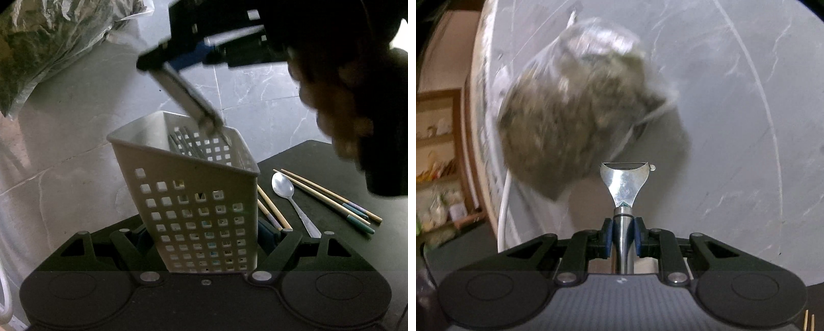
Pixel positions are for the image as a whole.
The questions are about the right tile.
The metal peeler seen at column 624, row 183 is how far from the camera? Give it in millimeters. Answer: Approx. 150mm
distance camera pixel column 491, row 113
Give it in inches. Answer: Approx. 18.4in
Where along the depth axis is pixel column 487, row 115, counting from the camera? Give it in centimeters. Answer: Approx. 46.2cm
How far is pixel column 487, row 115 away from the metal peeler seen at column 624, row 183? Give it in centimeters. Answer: Approx. 56.0cm
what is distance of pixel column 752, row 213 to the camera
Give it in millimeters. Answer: Approx. 219mm
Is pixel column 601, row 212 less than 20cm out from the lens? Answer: No
